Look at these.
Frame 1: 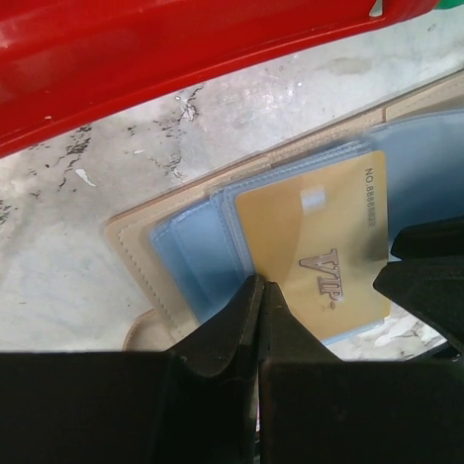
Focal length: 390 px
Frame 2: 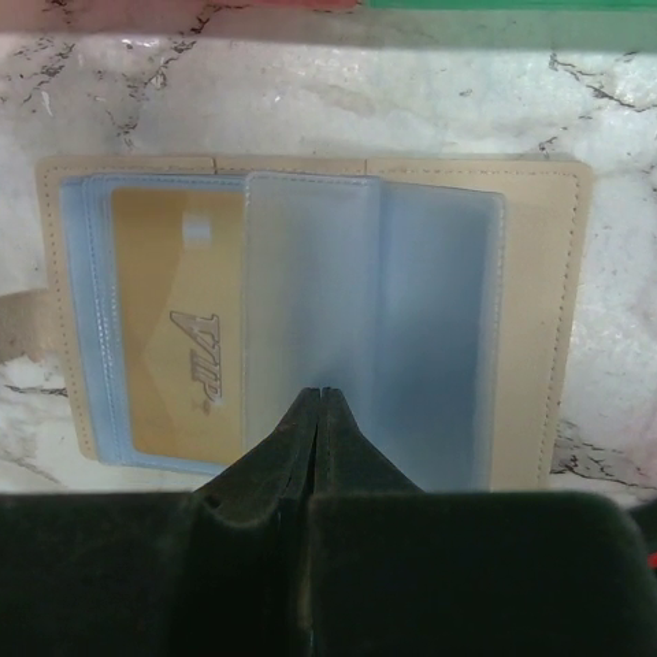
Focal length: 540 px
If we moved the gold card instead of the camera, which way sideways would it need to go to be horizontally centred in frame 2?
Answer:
right
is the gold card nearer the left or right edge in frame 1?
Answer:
right
